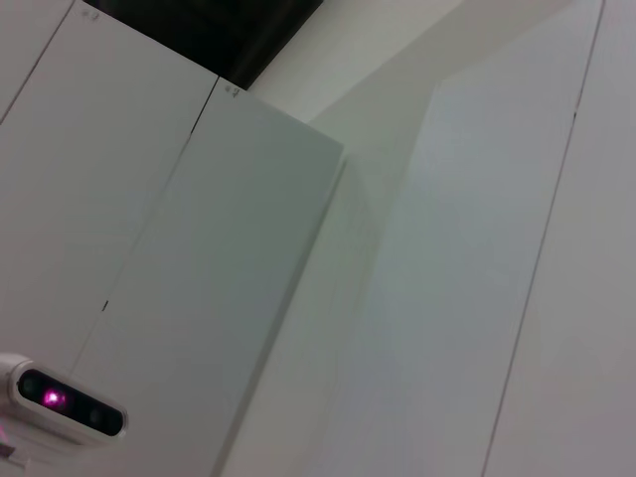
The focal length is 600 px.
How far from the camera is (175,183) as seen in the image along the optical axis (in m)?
1.403

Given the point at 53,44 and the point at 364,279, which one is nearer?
the point at 364,279

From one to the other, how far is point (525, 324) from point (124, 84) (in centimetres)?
110.5

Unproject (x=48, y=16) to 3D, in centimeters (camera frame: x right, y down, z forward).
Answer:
(-62.4, -50.8, 137.0)

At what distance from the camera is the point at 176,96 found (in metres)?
1.443

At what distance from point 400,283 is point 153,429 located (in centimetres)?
68.8

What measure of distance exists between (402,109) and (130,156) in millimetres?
623

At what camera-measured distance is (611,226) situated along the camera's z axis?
2.032ft

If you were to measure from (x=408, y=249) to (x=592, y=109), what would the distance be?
35.0 centimetres

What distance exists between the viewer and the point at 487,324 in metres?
0.720

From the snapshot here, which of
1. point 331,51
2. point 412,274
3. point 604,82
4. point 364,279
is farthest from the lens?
point 331,51

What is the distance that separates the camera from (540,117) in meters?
0.812

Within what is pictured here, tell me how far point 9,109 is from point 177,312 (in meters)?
0.567

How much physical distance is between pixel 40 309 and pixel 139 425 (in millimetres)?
320

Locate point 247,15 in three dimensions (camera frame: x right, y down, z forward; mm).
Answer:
(-443, -1303, 3489)

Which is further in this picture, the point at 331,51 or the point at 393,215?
the point at 331,51

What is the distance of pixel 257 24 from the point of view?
337.5cm

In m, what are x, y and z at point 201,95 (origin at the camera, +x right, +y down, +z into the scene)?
(-0.299, -0.353, 1.463)

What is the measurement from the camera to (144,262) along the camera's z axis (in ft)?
4.426

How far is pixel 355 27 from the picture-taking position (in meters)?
1.914

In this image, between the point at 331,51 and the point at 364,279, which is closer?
the point at 364,279

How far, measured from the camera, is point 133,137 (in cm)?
139.1

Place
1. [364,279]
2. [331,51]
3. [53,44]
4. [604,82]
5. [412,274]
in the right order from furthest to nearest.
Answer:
1. [331,51]
2. [53,44]
3. [364,279]
4. [412,274]
5. [604,82]
